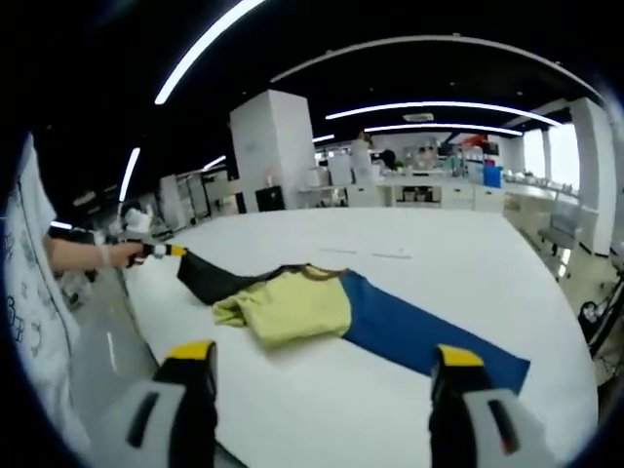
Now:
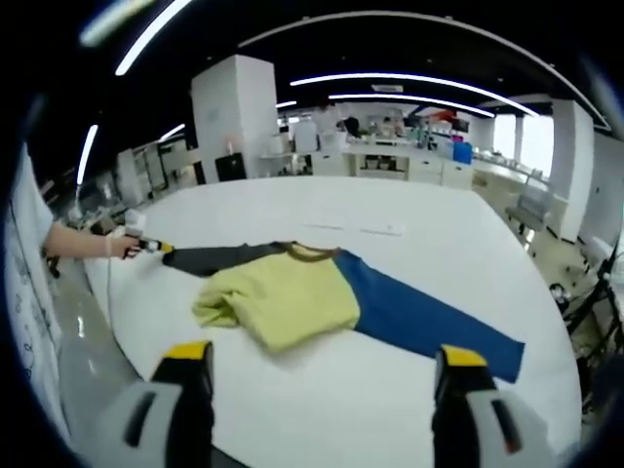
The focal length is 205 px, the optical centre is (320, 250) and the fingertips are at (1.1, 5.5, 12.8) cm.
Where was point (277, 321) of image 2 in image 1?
[274, 322]
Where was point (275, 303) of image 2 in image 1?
[277, 309]
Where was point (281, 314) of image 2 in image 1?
[278, 316]
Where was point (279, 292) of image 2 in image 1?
[284, 300]
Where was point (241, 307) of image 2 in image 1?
[247, 310]
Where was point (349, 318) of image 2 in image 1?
[340, 326]
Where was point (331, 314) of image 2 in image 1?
[324, 321]
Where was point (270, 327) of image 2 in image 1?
[266, 324]
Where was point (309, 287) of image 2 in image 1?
[312, 298]
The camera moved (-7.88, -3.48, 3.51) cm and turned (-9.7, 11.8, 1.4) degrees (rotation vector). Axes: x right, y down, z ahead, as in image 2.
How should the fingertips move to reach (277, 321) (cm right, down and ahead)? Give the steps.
In image 1: (274, 322)
Lens distortion: small
With the camera's turn undone = (274, 322) rotated by (9.7, -11.8, -1.4) degrees = (231, 290)
Disparity in x = 231 - 277 = -46 px
Pixels from centre = 231 - 320 = -89 px
Depth = (focal length × move right - pixels from centre × move ahead) / disparity = (205 × (-7.88) - (-89) × 3.51) / (-46) = (-1615.4 - (-312.39)) / (-46) = -1303.01 / (-46) = 28.3 cm
Right of the camera ≈ -6.4 cm
Down from the camera ≈ 10.3 cm
Offset = (right, down, depth) - fingertips = (-6.4, 10.3, 28.3) - (1.1, 5.5, 12.8) = (-7.5, 4.8, 15.5) cm
Is that point where the fingertips would close? no
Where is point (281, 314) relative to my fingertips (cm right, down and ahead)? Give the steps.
In image 1: (278, 316)
Lens distortion: small
With the camera's turn undone = (278, 316) rotated by (9.7, -11.8, -1.4) degrees = (235, 284)
Disparity in x = 235 - 281 = -46 px
Pixels from centre = 235 - 320 = -85 px
Depth = (focal length × move right - pixels from centre × move ahead) / disparity = (205 × (-7.88) - (-85) × 3.51) / (-46) = (-1615.4 - (-298.35)) / (-46) = -1317.05 / (-46) = 28.6 cm
Right of the camera ≈ -5.8 cm
Down from the camera ≈ 9.4 cm
Offset = (right, down, depth) - fingertips = (-5.8, 9.4, 28.6) - (1.1, 5.5, 12.8) = (-6.9, 3.9, 15.8) cm
Is that point where the fingertips would close? no
